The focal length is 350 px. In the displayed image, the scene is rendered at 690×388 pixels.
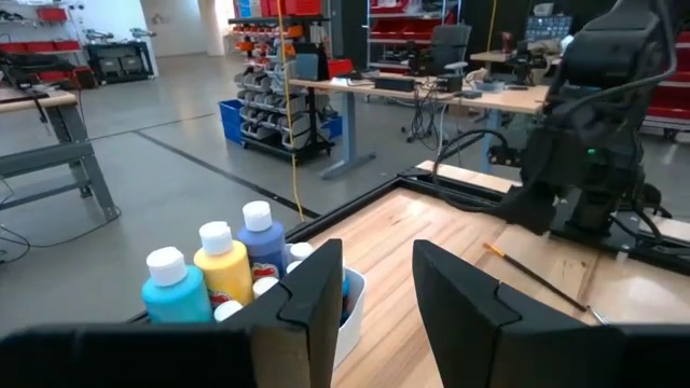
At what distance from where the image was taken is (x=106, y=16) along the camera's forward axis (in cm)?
534.8

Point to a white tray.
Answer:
(347, 314)

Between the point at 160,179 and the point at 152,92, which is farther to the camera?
the point at 152,92

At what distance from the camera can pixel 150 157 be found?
343.6 centimetres

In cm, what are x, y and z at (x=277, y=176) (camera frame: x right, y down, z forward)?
(-59.7, -17.8, 297.3)

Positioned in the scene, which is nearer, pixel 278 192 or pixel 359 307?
pixel 359 307

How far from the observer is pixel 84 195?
8.592 ft

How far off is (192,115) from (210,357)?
5.36m

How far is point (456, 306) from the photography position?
0.240 feet

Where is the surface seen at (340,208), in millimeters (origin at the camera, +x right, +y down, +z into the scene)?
(-15, 22, 671)

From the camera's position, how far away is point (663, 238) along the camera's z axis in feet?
1.76

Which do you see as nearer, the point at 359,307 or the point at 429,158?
the point at 359,307

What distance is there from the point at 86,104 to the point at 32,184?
342.0cm

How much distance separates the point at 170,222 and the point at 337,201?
45.13 inches

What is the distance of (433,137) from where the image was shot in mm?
3765

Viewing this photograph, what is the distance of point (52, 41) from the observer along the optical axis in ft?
16.53

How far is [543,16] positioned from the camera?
3792 millimetres

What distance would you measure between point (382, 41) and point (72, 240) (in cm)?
421.1
